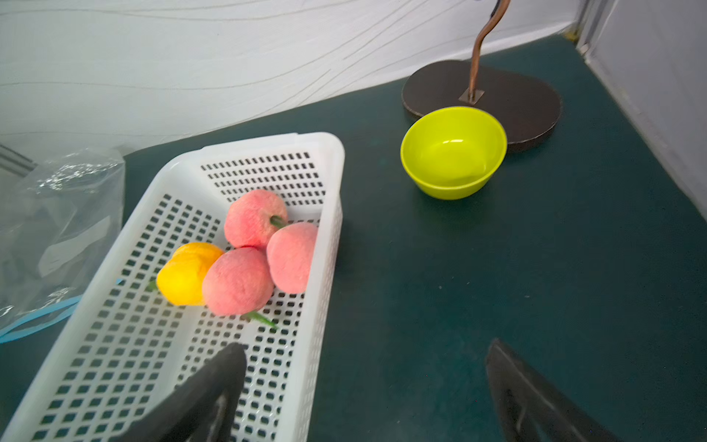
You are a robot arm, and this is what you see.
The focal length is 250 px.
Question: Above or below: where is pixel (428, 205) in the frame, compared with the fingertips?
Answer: Above

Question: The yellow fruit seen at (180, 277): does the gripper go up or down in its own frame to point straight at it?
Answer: Down

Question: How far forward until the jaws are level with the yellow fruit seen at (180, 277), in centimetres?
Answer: 15.7 cm

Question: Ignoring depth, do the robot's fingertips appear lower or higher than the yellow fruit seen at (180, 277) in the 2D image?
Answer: Lower

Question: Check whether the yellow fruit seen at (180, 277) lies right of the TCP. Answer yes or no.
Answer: No

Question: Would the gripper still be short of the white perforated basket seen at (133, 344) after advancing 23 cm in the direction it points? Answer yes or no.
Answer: No

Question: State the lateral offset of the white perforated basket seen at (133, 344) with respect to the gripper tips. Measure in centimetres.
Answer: 25.9 cm left

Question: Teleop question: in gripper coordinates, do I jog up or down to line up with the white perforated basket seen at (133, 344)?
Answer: Down

